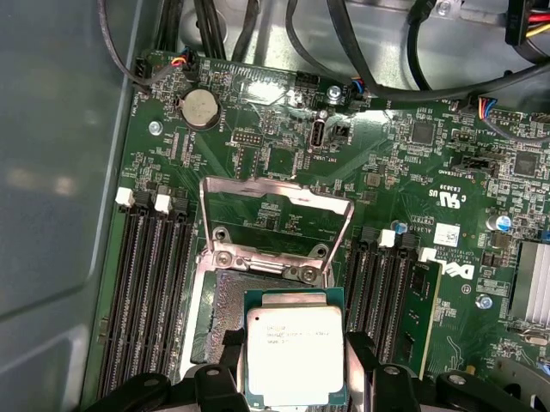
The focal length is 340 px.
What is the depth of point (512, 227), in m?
0.184
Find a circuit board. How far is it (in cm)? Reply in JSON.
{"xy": [424, 167], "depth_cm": 18.6}
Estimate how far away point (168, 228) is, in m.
0.184
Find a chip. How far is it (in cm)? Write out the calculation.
Position in the image: (526, 160)
Opposite edges: (523, 175), (528, 152)
Apparent size = √((528 - 523)² + (175 - 152)²) = 24 px
Actual size ≈ 1.3 cm
Distance = focal length × actual size / apparent size = 340 × 1.3 / 24 = 18.4 cm
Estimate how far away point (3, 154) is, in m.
0.116
